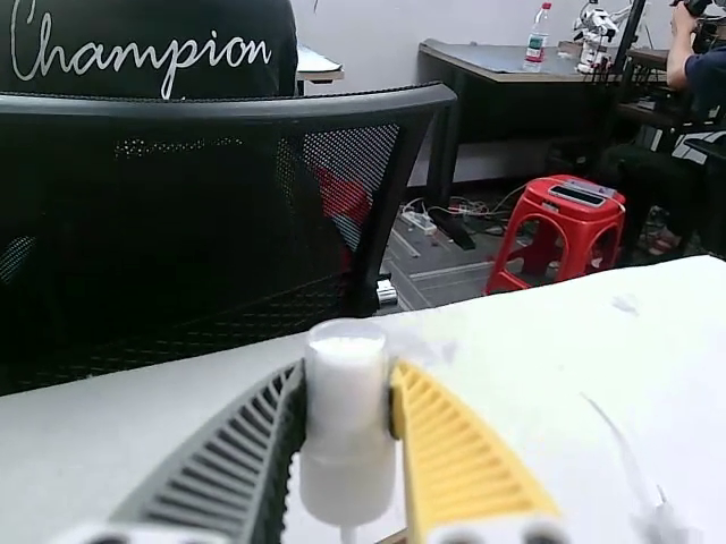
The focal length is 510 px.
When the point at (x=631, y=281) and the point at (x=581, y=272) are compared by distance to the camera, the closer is the point at (x=631, y=281).
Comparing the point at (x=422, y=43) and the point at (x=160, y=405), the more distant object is the point at (x=422, y=43).
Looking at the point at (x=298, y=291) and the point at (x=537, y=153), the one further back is the point at (x=537, y=153).
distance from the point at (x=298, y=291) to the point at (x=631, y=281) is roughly 35.7 centimetres
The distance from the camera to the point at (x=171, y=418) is 34.8 centimetres.
